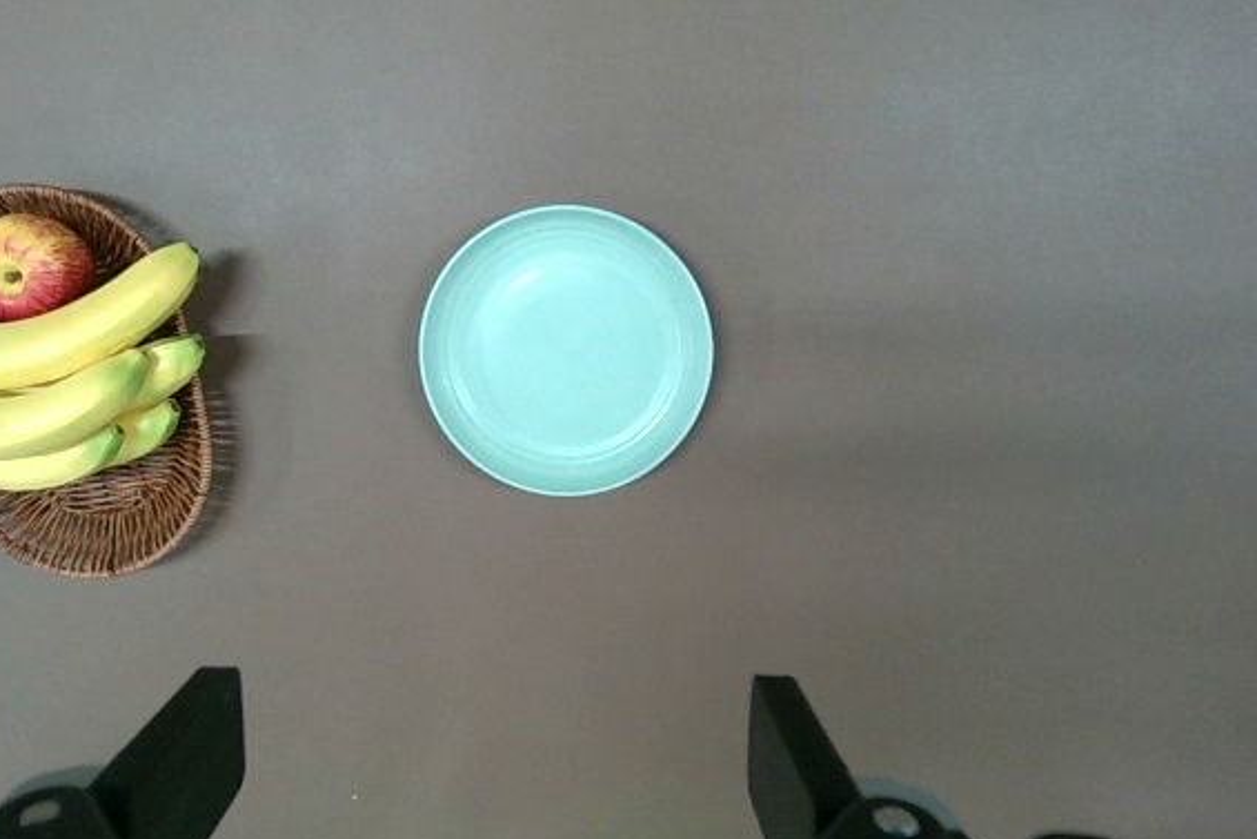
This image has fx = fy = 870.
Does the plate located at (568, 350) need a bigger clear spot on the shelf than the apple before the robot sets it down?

yes

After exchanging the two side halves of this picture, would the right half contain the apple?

yes

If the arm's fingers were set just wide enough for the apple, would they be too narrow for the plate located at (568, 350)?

yes

